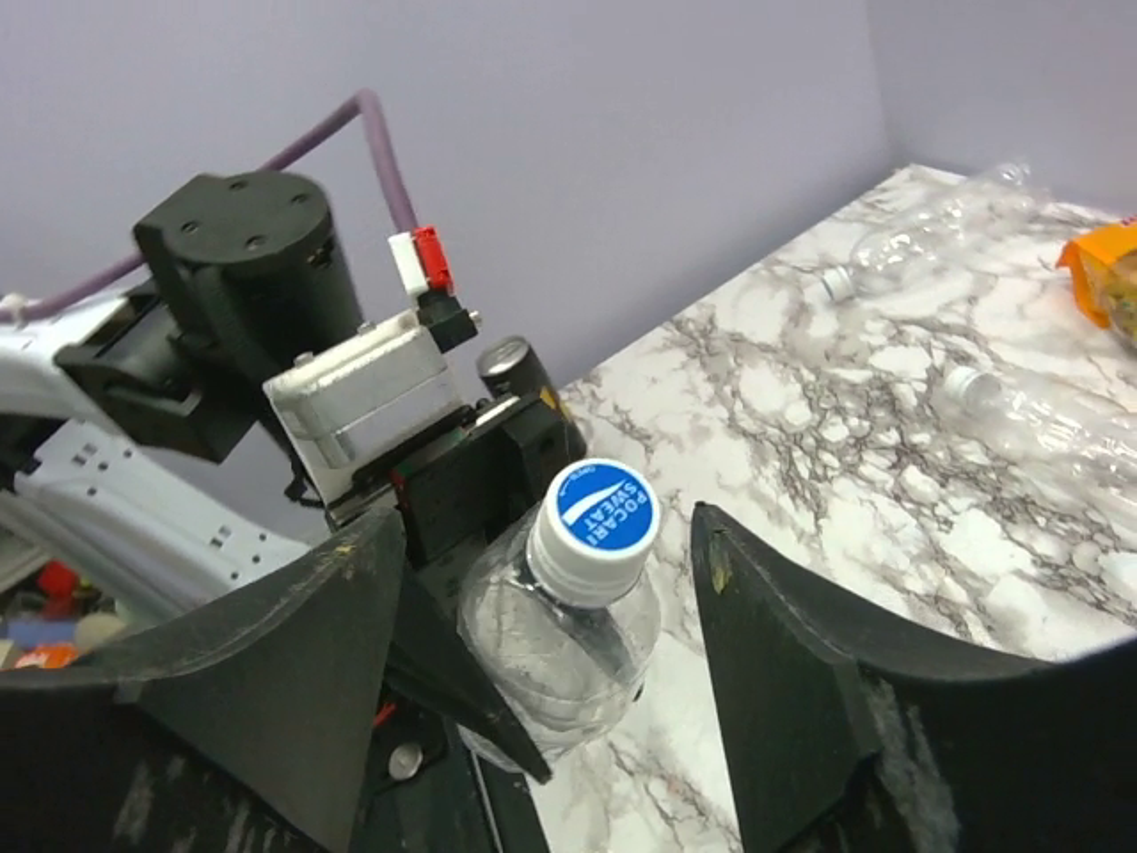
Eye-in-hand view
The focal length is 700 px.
Q: With pixel columns counted from the left edge, is the centre column minus the bottle at (988, 205)'s column positive or negative?
A. negative
B. positive
A: A
Q: From the camera's view, which way should the white cap at (594, 534) not be slid if it is meant to get closer to the bottle at (988, 205) sideways: right or left?
A. right
B. left
A: B
Q: Which would more easily pass through a narrow gap, the white cap at (594, 534) or the bottle at (988, 205)?
A. the white cap
B. the bottle
A: A
Q: Which item needs only a narrow doorway for the arm to carry it through, the bottle at (988, 205) or the white cap at (594, 534)?
A. the white cap
B. the bottle
A: A
